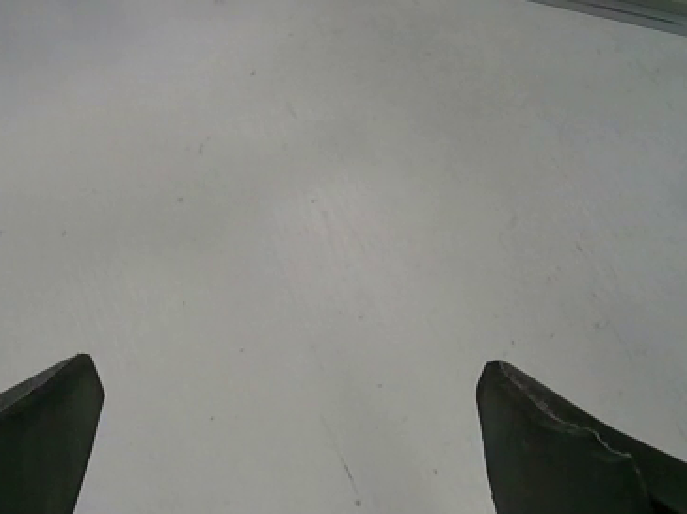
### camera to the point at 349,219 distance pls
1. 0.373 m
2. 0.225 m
1

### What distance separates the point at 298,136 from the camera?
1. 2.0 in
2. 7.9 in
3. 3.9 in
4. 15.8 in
4

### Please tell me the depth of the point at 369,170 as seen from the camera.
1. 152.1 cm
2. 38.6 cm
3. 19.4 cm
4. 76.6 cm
2

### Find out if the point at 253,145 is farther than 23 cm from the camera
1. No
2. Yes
2

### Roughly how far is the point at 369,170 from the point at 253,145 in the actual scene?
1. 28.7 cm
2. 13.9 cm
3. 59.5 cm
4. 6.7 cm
4

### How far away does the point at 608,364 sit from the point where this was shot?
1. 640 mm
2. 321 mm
2

